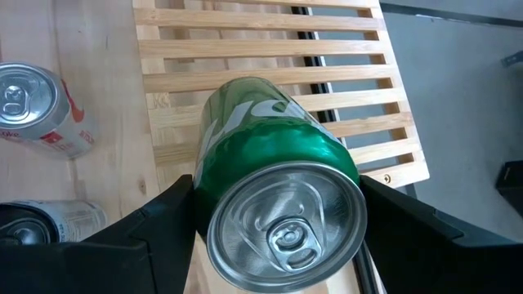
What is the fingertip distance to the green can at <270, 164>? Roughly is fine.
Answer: 4 centimeters
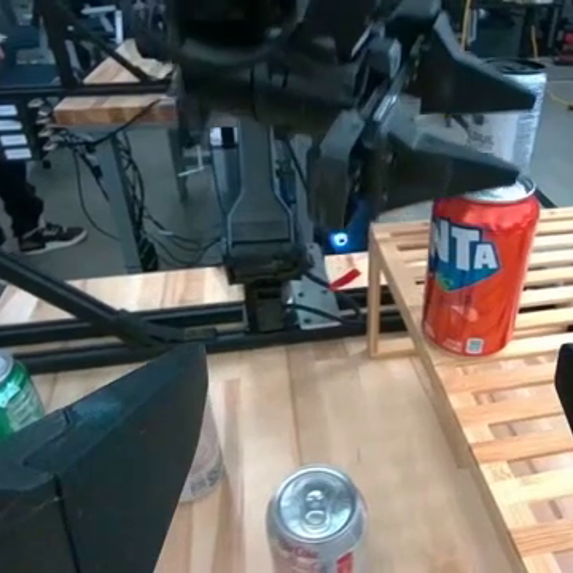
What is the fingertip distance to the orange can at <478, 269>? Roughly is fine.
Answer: 23 centimeters
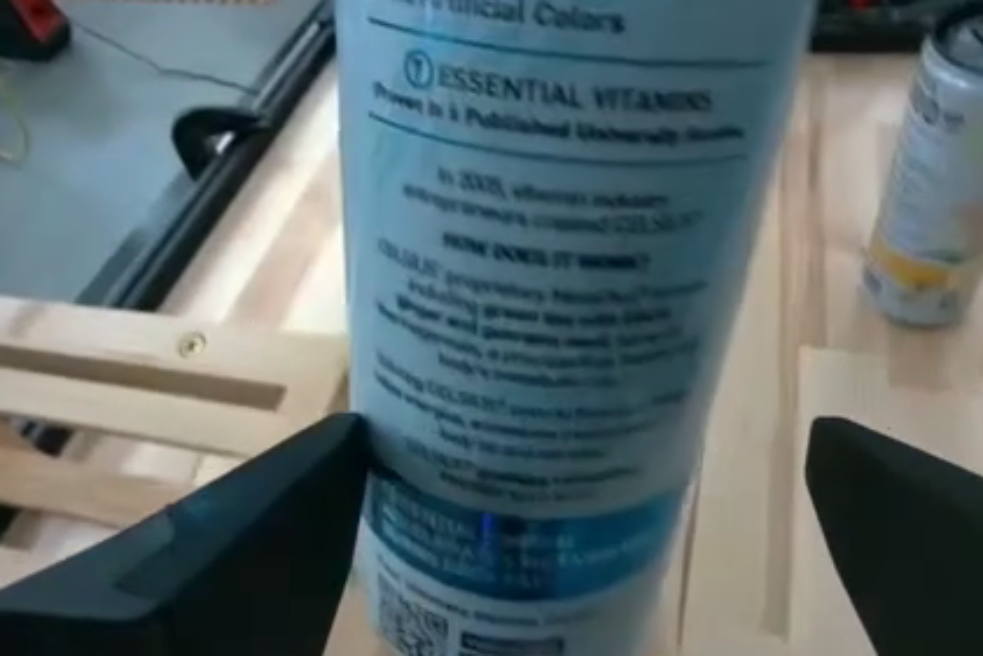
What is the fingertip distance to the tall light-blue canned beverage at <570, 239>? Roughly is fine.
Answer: 4 centimeters
